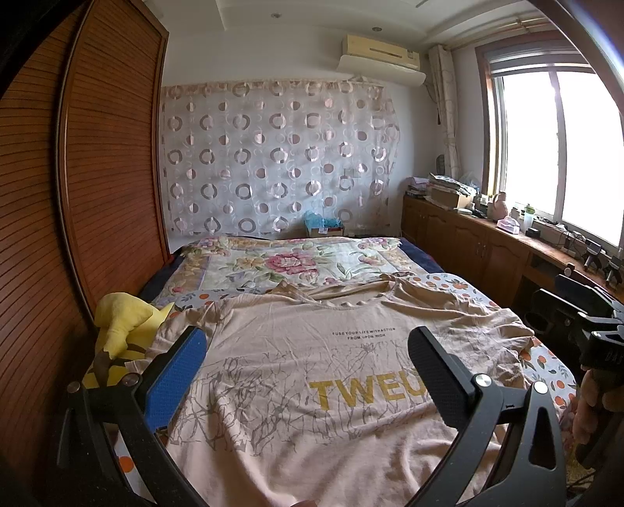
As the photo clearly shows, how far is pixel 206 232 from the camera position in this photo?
210.1 centimetres

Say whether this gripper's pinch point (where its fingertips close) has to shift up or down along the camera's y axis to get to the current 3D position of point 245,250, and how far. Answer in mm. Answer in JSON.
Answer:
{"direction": "up", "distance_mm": 100}

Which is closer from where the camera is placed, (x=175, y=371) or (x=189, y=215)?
(x=175, y=371)

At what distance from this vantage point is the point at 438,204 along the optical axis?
1.781 meters

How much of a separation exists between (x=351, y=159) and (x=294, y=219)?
76.7cm

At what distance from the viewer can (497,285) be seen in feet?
3.899

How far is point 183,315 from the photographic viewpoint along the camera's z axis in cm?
36.9

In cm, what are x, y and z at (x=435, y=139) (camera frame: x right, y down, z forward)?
(137.3, -130.2, 204.7)

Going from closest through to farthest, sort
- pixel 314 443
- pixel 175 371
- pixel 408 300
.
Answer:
1. pixel 175 371
2. pixel 314 443
3. pixel 408 300

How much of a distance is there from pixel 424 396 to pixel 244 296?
0.325 m

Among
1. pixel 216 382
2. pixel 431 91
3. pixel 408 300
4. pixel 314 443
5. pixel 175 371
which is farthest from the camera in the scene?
pixel 431 91

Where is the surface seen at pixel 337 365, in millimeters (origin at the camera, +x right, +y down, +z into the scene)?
(42, 138, 300)

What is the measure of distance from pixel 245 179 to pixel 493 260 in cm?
204.0

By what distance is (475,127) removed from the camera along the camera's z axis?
1.502m

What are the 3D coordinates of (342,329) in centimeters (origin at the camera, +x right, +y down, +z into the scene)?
(5.7, 10.6, 36.6)

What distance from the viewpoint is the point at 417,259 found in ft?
4.310

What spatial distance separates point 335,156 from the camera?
202.3cm

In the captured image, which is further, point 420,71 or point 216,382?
point 420,71

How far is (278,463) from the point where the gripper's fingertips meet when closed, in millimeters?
164

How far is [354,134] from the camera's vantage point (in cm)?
195.3

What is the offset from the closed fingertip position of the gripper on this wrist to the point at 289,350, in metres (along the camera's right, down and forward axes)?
(-0.024, 0.090, 0.195)

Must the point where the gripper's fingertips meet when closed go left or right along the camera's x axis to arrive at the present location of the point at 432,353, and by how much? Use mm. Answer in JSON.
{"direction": "right", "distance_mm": 50}

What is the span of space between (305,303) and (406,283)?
22.2 centimetres

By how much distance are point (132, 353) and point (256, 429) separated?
361 mm

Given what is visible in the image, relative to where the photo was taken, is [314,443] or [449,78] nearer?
[314,443]

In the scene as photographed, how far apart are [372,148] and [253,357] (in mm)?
2197

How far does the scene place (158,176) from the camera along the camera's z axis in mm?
1073
